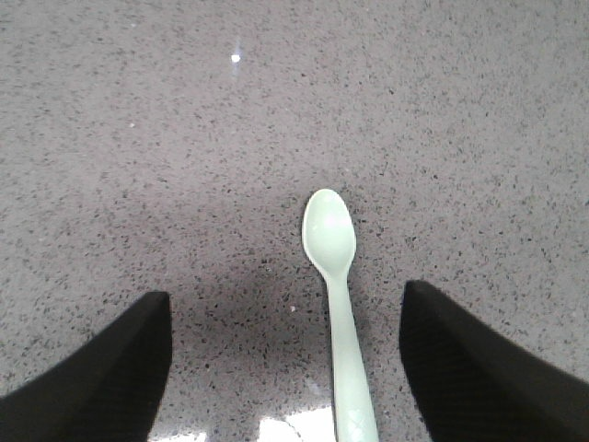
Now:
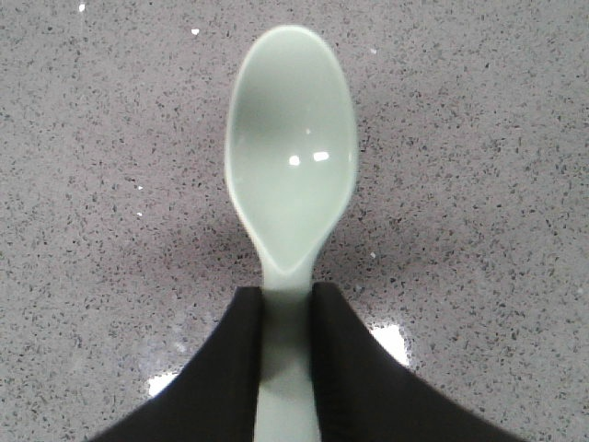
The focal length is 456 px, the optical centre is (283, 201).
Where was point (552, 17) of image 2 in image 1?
[537, 83]
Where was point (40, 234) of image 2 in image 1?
[60, 228]
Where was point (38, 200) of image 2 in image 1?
[63, 195]
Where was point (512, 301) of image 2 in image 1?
[513, 323]
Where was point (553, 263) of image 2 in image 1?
[548, 290]
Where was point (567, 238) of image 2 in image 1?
[558, 269]
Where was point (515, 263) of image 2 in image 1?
[515, 288]
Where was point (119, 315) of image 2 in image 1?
hidden
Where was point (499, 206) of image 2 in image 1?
[499, 236]
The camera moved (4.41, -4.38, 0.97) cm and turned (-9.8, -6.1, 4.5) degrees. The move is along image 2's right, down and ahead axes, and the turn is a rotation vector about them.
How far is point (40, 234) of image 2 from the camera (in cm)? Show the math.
Match in image 1: (60, 228)
Lens distortion: small
Corrected for the turn = (60, 228) rotated by (9.8, 6.1, -4.5) degrees = (117, 165)
Parallax in x = 117 − 40 = 77 px
Pixels from centre = 117 − 283 = -166 px
Depth = (focal length × move right − pixels from centre × move ahead) ÷ parallax = (456 × 4.41 − (-166) × 0.97) ÷ 77 = (2010.96 − (-161.02)) ÷ 77 = 2171.98 ÷ 77 = 28.2 cm
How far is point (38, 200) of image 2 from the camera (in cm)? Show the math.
Match in image 1: (63, 195)
Lens distortion: small
Corrected for the turn = (63, 195) rotated by (9.8, 6.1, -4.5) degrees = (115, 133)
Parallax in x = 115 − 38 = 77 px
Pixels from centre = 115 − 283 = -168 px
Depth = (focal length × move right − pixels from centre × move ahead) ÷ parallax = (456 × 4.41 − (-168) × 0.97) ÷ 77 = (2010.96 − (-162.96)) ÷ 77 = 2173.92 ÷ 77 = 28.2 cm
